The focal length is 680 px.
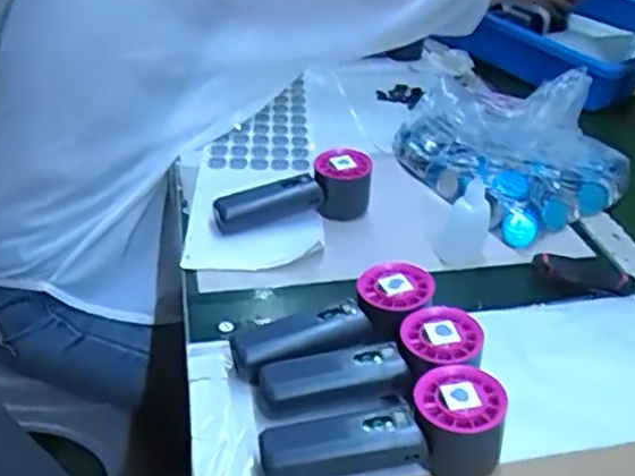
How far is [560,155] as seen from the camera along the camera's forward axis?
731 millimetres

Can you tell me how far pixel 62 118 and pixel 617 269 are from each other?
1.922 ft

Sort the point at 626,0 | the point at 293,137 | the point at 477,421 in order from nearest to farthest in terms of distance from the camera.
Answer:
the point at 477,421 < the point at 293,137 < the point at 626,0

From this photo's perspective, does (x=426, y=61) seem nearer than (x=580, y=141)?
No

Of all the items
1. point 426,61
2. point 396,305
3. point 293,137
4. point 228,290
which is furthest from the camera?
point 426,61

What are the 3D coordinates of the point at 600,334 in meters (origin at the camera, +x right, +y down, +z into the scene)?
(0.234, 0.080, 0.563)

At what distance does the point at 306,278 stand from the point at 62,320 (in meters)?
0.316

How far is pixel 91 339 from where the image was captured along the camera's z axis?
759 millimetres

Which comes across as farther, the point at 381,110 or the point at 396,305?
the point at 381,110

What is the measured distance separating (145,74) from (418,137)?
1.017 ft

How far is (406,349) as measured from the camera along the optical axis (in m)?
0.470

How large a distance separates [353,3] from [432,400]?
1.991 feet

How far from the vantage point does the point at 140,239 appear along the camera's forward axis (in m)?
0.778

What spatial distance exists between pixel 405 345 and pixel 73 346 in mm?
444

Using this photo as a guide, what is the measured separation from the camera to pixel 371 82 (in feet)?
3.134

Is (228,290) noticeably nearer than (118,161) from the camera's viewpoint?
Yes

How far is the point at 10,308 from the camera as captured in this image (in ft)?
2.492

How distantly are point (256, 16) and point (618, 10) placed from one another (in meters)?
0.767

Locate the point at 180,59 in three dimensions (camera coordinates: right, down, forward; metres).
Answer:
(-0.148, -0.194, 0.742)

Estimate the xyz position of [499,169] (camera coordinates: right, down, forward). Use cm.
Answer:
(19.2, -7.2, 72.0)

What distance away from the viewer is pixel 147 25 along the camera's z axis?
724 millimetres

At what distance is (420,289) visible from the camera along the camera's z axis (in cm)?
51.3

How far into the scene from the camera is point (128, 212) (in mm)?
768
